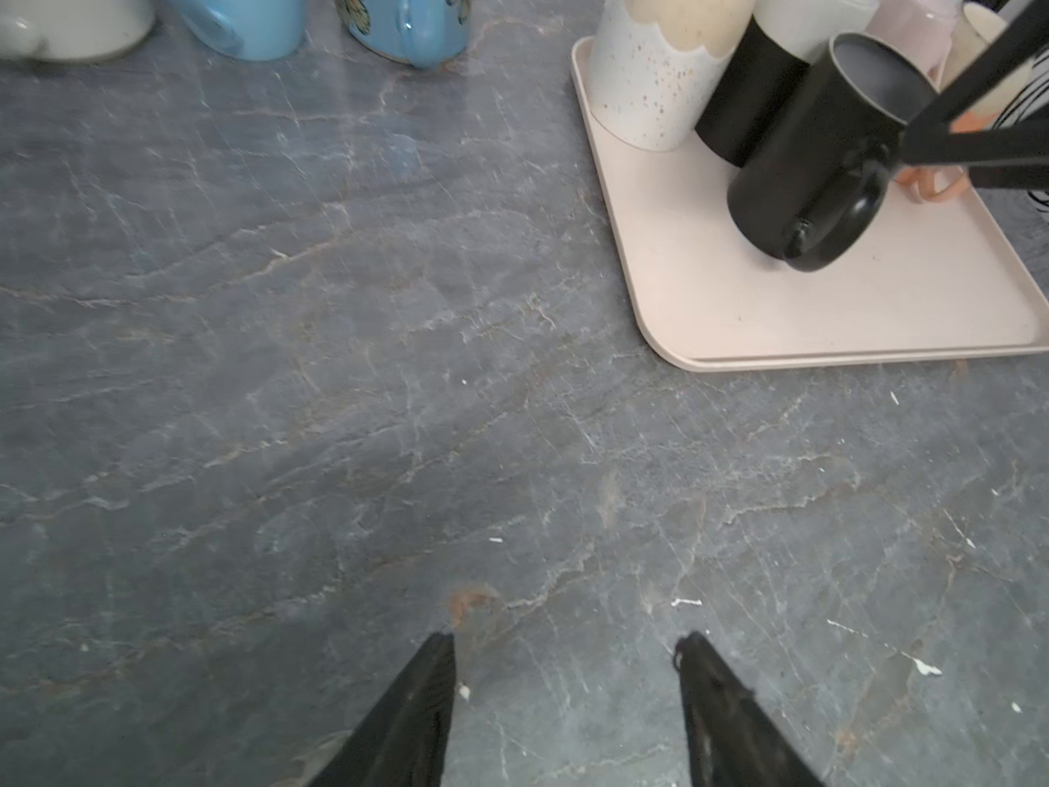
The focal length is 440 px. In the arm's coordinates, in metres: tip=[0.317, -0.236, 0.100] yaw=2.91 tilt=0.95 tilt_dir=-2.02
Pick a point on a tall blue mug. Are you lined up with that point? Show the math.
Tall blue mug: pixel (242, 28)
Going straight down, the gripper lands at: (496, 644)
Offset right in the picture ≈ -0.156 m
Offset up in the picture ≈ 0.280 m
Picture right, in the arm's axes = (cos(yaw), sin(yaw)) = (cos(2.91), sin(2.91)) = (-0.973, 0.230)
Picture up, in the arm's axes = (-sin(yaw), cos(yaw)) = (-0.230, -0.973)
Move = offset right × picture right + offset up × picture up = -0.156 × (-0.973, 0.230) + 0.280 × (-0.230, -0.973) = (0.087, -0.308) m
Target = tip + move = (0.317, -0.236) + (0.087, -0.308) = (0.404, -0.544) m
Distance to move = √(0.087² + (-0.308)²) = 0.320 m
Lined up (within 0.02 m)? 0.320 ≥ 0.02, so no
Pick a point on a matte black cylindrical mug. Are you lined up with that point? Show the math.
Matte black cylindrical mug: pixel (810, 184)
Going straight down, the gripper lands at: (496, 644)
Offset right in the picture ≈ 0.169 m
Offset up in the picture ≈ 0.231 m
Picture right, in the arm's axes = (cos(yaw), sin(yaw)) = (cos(2.91), sin(2.91)) = (-0.973, 0.230)
Picture up, in the arm's axes = (-sin(yaw), cos(yaw)) = (-0.230, -0.973)
Move = offset right × picture right + offset up × picture up = 0.169 × (-0.973, 0.230) + 0.231 × (-0.230, -0.973) = (-0.218, -0.186) m
Target = tip + move = (0.317, -0.236) + (-0.218, -0.186) = (0.099, -0.422) m
Distance to move = √((-0.218)² + (-0.186)²) = 0.287 m
Lined up (within 0.02 m)? 0.287 ≥ 0.02, so no
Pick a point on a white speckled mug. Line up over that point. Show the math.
White speckled mug: pixel (666, 44)
Going straight down, the gripper lands at: (496, 644)
Offset right in the picture ≈ 0.072 m
Offset up in the picture ≈ 0.295 m
Picture right, in the arm's axes = (cos(yaw), sin(yaw)) = (cos(2.91), sin(2.91)) = (-0.973, 0.230)
Picture up, in the arm's axes = (-sin(yaw), cos(yaw)) = (-0.230, -0.973)
Move = offset right × picture right + offset up × picture up = 0.072 × (-0.973, 0.230) + 0.295 × (-0.230, -0.973) = (-0.138, -0.270) m
Target = tip + move = (0.317, -0.236) + (-0.138, -0.270) = (0.179, -0.506) m
Distance to move = √((-0.138)² + (-0.270)²) = 0.303 m
Lined up to begin with (within 0.02 m)? 0.303 ≥ 0.02, so no
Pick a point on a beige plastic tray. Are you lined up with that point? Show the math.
Beige plastic tray: pixel (933, 290)
Going straight down, the gripper lands at: (496, 644)
Offset right in the picture ≈ 0.329 m
Offset up in the picture ≈ 0.226 m
Picture right, in the arm's axes = (cos(yaw), sin(yaw)) = (cos(2.91), sin(2.91)) = (-0.973, 0.230)
Picture up, in the arm's axes = (-sin(yaw), cos(yaw)) = (-0.230, -0.973)
Move = offset right × picture right + offset up × picture up = 0.329 × (-0.973, 0.230) + 0.226 × (-0.230, -0.973) = (-0.372, -0.144) m
Target = tip + move = (0.317, -0.236) + (-0.372, -0.144) = (-0.055, -0.380) m
Distance to move = √((-0.372)² + (-0.144)²) = 0.399 m
Lined up (within 0.02 m)? 0.399 ≥ 0.02, so no
